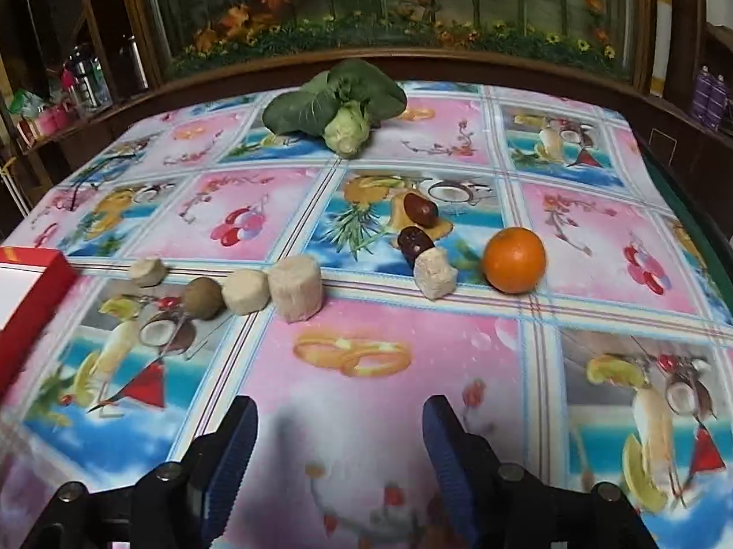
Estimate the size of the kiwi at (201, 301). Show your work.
Real size ~ 2.3 cm
Endpoints: (195, 278), (206, 321)
Size in the image = sqrt((206 - 195)**2 + (321 - 278)**2) = 44 px
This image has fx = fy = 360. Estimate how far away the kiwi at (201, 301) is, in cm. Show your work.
Depth = focal length * real size / size in the image = 360 * 2.3 / 44 = 18.8 cm
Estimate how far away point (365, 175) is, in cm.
26.6
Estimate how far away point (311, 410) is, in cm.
14.3
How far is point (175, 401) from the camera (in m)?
0.152
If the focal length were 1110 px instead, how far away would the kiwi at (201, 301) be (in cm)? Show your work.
Depth = focal length * real size / size in the image = 1110 * 2.3 / 44 = 58.0 cm
